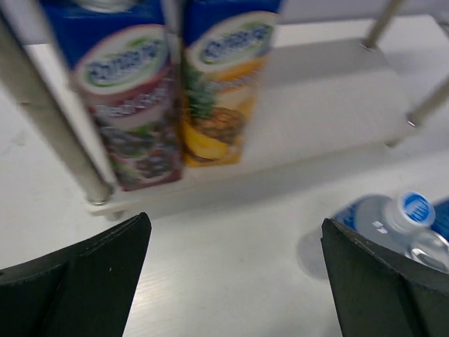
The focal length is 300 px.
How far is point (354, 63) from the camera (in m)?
0.494
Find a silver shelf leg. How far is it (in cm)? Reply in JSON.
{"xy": [19, 75], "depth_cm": 16.4}
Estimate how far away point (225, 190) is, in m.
0.438
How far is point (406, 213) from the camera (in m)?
0.232
